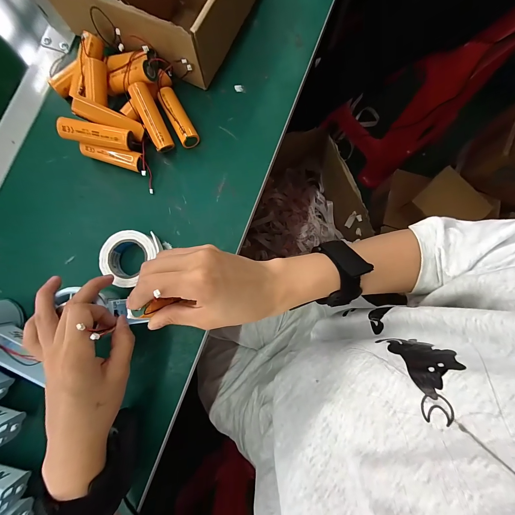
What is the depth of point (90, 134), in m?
0.273
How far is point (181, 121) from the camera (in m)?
0.296
